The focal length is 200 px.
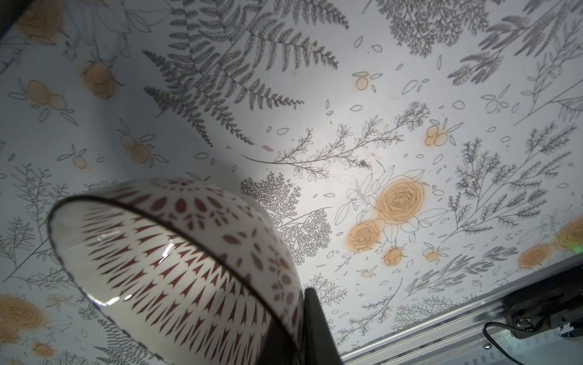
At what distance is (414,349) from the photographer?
0.828 ft

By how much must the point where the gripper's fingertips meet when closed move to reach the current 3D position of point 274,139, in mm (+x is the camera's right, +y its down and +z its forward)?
(-14, -77, 46)

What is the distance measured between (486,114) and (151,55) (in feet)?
0.717

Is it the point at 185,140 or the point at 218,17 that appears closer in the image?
the point at 218,17

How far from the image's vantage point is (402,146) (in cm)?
14.8

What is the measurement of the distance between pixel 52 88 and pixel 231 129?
106mm

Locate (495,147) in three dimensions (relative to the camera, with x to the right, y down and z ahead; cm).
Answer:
(14.9, -2.3, 15.2)

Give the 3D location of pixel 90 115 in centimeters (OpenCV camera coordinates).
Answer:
(-13.0, -3.9, 13.0)

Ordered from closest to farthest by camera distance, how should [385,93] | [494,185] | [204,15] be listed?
[204,15], [385,93], [494,185]

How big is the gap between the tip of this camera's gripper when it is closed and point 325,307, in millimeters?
141

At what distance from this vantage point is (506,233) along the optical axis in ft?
0.606

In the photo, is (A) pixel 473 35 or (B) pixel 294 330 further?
(A) pixel 473 35

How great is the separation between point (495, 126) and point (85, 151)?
11.21 inches

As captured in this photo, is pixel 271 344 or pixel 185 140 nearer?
pixel 271 344

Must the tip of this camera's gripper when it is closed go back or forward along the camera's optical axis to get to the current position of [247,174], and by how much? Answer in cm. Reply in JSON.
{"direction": "forward", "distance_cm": 5.5}

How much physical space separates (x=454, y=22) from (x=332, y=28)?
0.236 feet

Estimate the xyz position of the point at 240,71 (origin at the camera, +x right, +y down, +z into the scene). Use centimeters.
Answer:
(-3.3, -6.2, 12.4)

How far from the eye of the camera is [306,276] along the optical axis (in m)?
0.193

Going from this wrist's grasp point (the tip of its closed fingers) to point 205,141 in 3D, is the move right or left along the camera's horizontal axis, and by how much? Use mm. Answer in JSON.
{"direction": "left", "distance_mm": 61}

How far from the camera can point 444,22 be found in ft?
0.391

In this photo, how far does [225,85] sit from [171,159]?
6.2 cm

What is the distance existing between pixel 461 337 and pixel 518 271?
4.03 inches

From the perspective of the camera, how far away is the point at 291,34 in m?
0.118

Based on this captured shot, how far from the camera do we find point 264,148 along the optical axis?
0.144 metres

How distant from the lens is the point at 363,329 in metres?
0.230

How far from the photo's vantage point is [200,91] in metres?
0.128

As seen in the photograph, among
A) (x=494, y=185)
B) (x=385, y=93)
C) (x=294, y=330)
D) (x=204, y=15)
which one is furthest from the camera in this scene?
(x=494, y=185)
